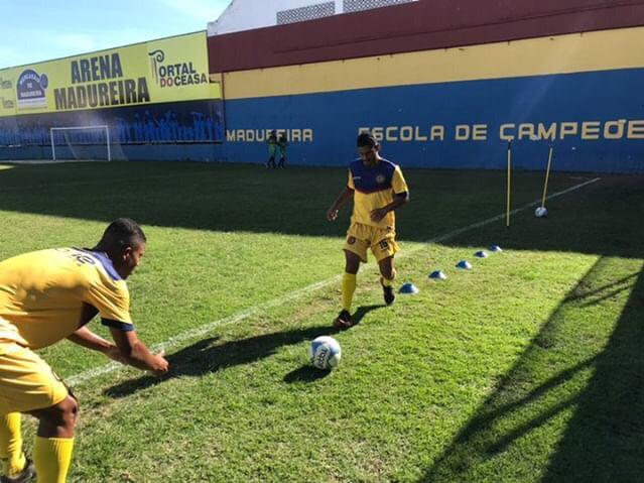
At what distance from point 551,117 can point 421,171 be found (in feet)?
16.4

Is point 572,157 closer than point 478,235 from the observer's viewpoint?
No

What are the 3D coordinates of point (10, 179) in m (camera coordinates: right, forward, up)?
(-12.18, 20.53, 2.40)

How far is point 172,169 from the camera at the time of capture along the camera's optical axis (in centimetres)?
2416

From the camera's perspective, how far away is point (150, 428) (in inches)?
128

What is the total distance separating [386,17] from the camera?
873 inches

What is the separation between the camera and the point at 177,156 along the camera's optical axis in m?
30.5

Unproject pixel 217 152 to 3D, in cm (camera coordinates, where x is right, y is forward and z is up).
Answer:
(-579, 2897, 490)

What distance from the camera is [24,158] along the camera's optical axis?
39.2m

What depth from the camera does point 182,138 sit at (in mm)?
30118

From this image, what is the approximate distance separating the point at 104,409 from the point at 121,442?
0.45m

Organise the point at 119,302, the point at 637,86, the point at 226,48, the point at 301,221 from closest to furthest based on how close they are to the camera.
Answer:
the point at 119,302 → the point at 301,221 → the point at 637,86 → the point at 226,48

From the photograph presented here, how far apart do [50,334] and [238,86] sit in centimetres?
2669

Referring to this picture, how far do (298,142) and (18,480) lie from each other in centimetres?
2404

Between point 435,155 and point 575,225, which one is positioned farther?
point 435,155

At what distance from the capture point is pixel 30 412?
90.3 inches

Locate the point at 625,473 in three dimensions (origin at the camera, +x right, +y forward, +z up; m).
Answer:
(1.59, 2.74, -1.21)

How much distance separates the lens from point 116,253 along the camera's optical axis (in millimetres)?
2554

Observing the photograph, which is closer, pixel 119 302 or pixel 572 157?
pixel 119 302

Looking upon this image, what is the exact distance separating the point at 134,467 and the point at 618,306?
4.58 metres

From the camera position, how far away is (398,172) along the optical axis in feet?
16.5

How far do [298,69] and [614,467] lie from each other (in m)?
24.5

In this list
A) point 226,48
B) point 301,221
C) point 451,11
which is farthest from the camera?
point 226,48
